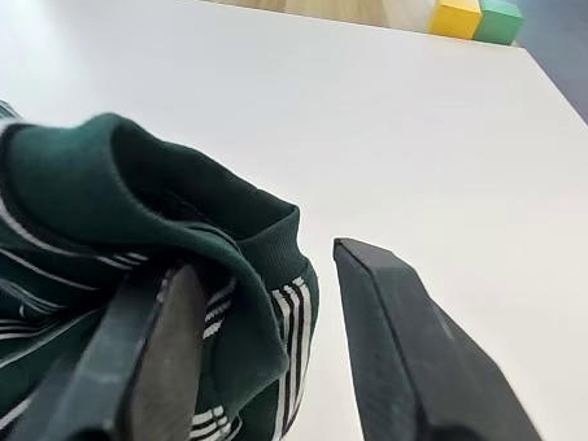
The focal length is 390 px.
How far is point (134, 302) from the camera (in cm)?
7.0
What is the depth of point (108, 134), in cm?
7.1
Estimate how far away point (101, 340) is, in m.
0.062
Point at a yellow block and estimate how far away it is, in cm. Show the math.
Pixel: (457, 16)
Opposite edges: (434, 12), (480, 22)
Apparent span = √((480 − 434)² + (22 − 12)²) = 47 px
True span ≈ 5.3 cm
Depth = focal length × true span / apparent span = 390 × 5.3 / 47 = 44.0 cm
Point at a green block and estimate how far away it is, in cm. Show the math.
Pixel: (500, 23)
Opposite edges: (495, 42), (503, 1)
Apparent span = √((503 − 495)² + (42 − 1)²) = 42 px
True span ≈ 5.0 cm
Depth = focal length × true span / apparent span = 390 × 5.0 / 42 = 46.4 cm
